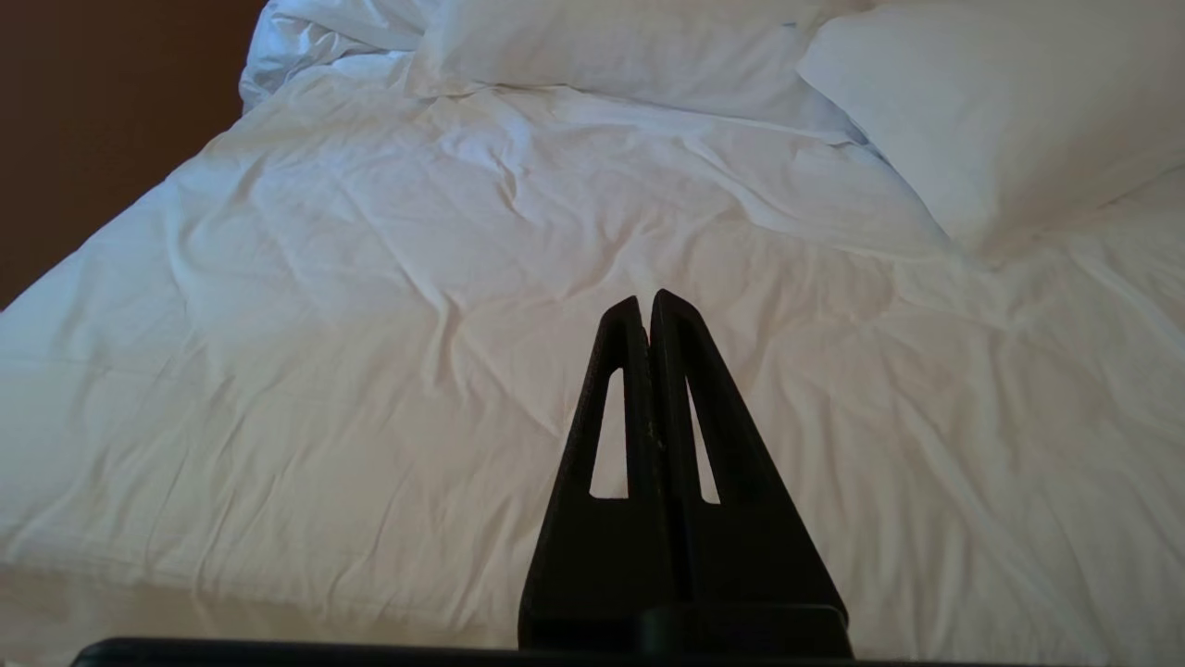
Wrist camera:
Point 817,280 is 0 inches above the bed.
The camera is 16 inches above the bed.
